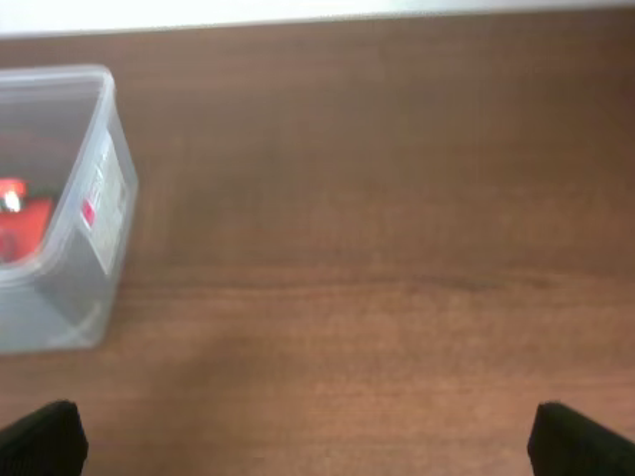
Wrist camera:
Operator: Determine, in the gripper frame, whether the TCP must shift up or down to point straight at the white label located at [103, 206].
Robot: down
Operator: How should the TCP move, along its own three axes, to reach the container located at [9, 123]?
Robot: 9.0 in left, 0.7 in up, 11.5 in forward
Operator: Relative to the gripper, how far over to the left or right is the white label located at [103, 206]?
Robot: 5.3 in left
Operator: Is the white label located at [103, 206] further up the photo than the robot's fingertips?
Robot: yes
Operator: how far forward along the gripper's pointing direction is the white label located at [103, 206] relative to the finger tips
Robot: approx. 8.6 in
